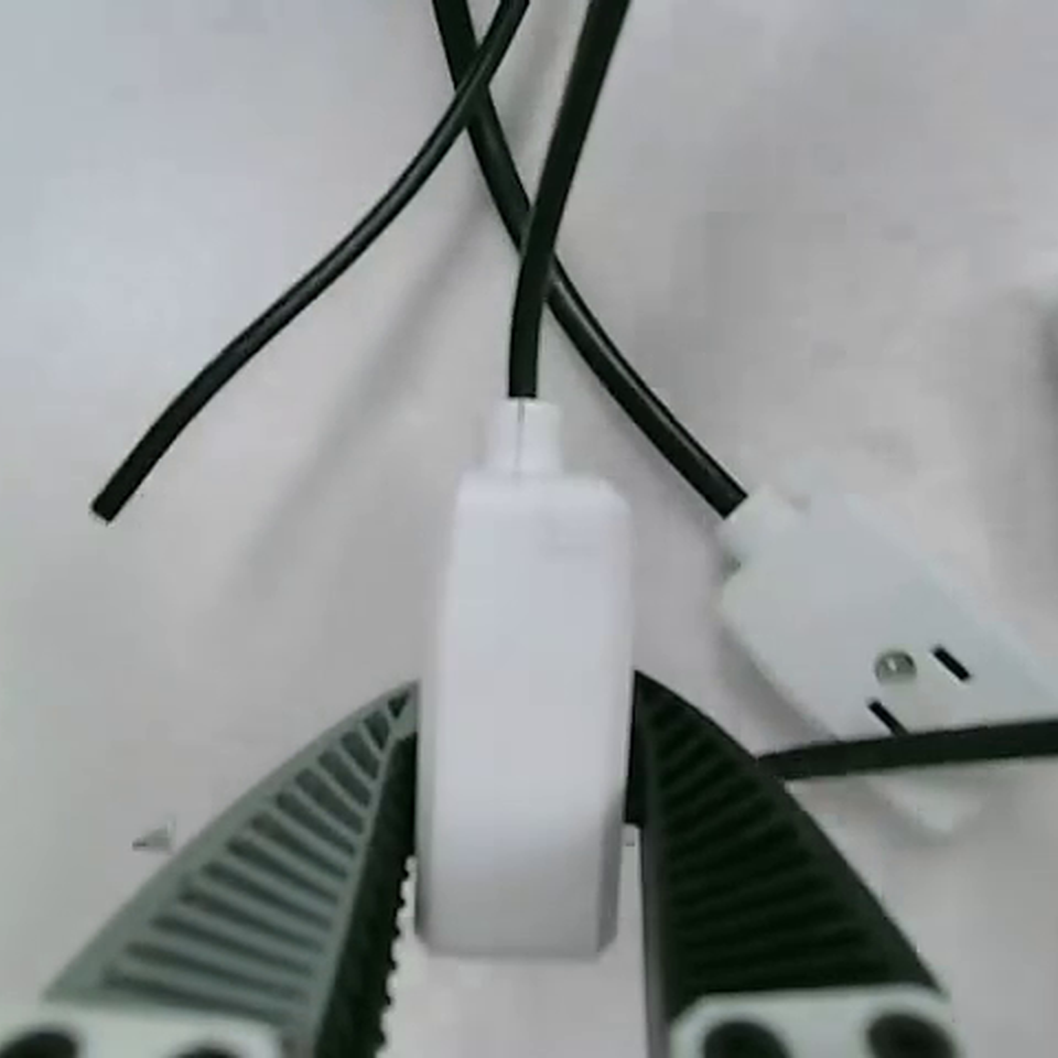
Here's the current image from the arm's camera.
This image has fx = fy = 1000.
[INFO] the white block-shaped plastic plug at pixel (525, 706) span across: 0.8 inches
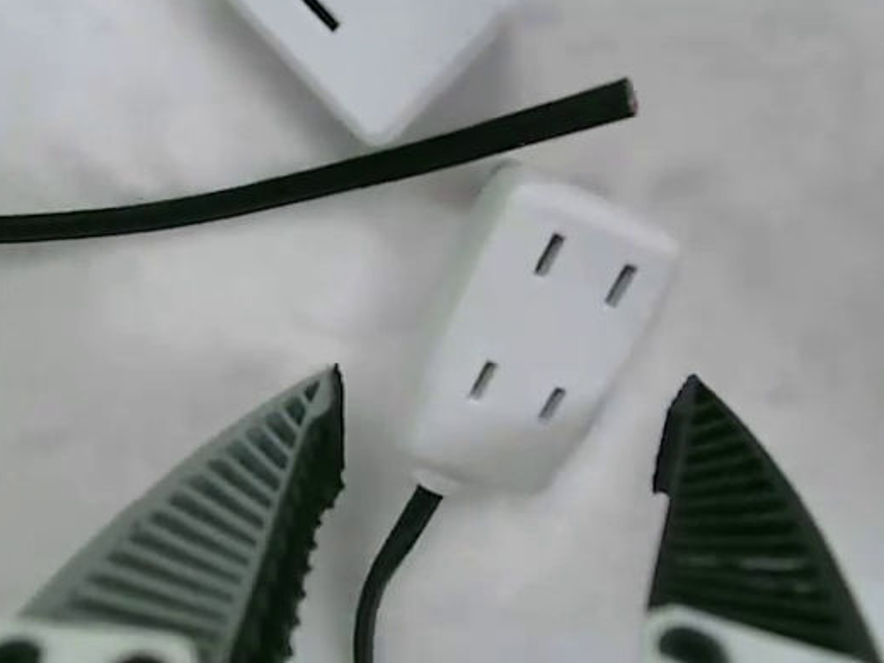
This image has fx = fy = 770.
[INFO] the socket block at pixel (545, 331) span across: 1.2 inches
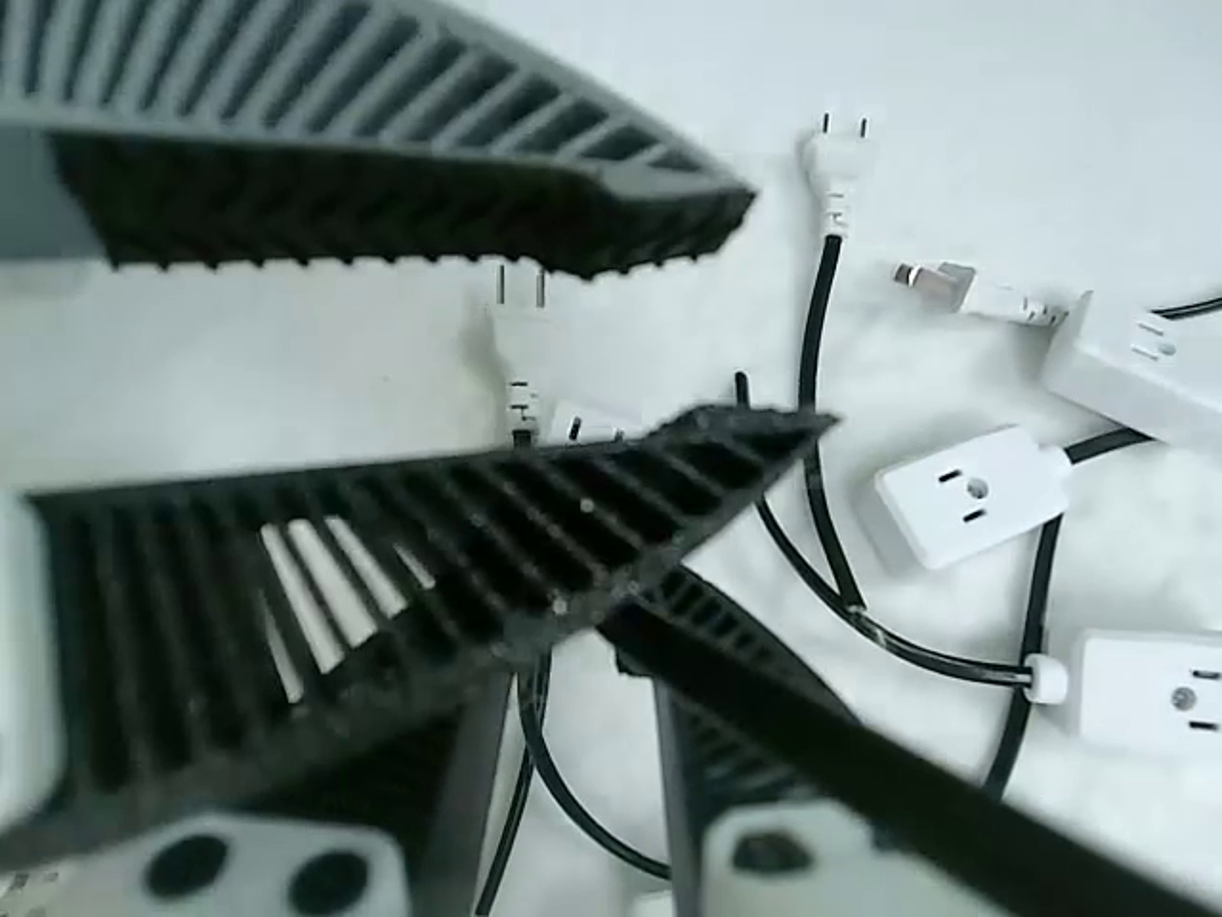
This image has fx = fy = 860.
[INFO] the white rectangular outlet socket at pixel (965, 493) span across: 1.1 inches
